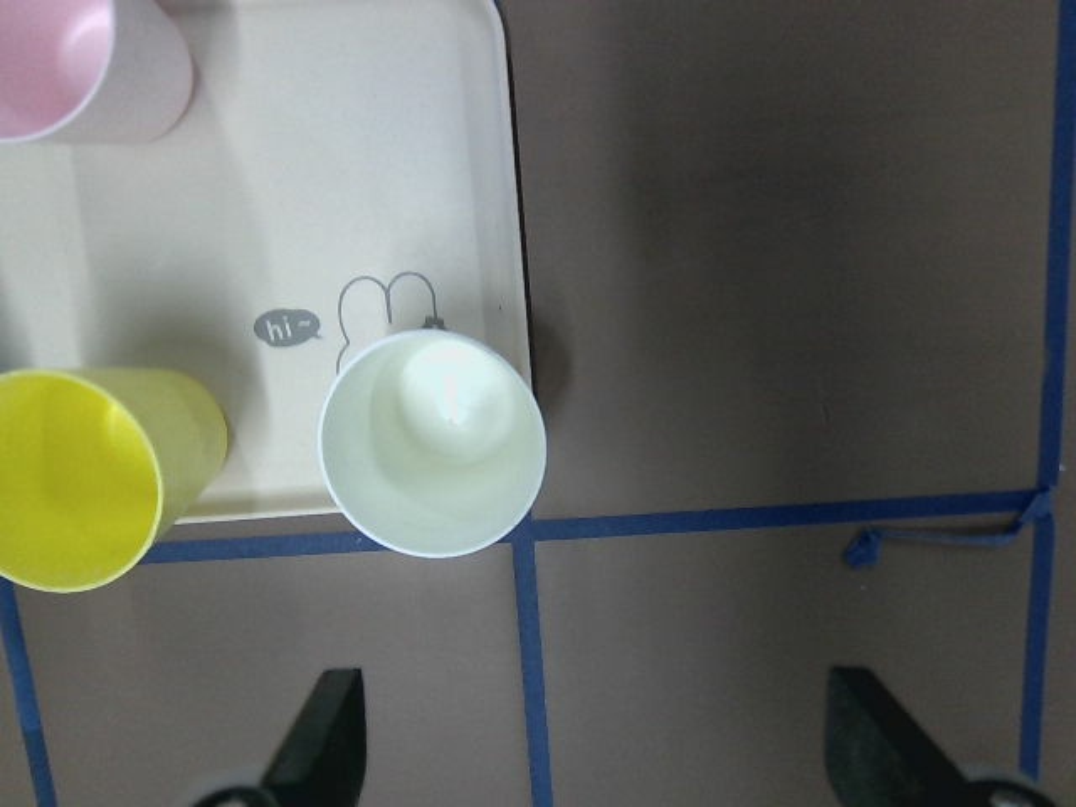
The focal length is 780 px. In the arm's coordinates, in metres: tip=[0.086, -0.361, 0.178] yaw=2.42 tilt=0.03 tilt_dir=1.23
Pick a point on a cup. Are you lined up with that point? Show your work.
Cup: at (110, 453)
Going straight down, the gripper lands at: (568, 474)
Error right in the picture ≈ -0.187 m
Error up in the picture ≈ 0.020 m
Picture right, in the arm's axes = (cos(yaw), sin(yaw)) = (cos(2.42), sin(2.42)) = (-0.751, 0.661)
Picture up, in the arm's axes = (-sin(yaw), cos(yaw)) = (-0.661, -0.751)
Move = error right × picture right + error up × picture up = -0.187 × (-0.751, 0.661) + 0.020 × (-0.661, -0.751) = (0.127, -0.139) m
New position = tip + move = (0.086, -0.361) + (0.127, -0.139) = (0.213, -0.500) m
Length of the move = √(0.127² + (-0.139)²) = 0.188 m
Lined up (within 0.02 m)? 0.188 ≥ 0.02, so no
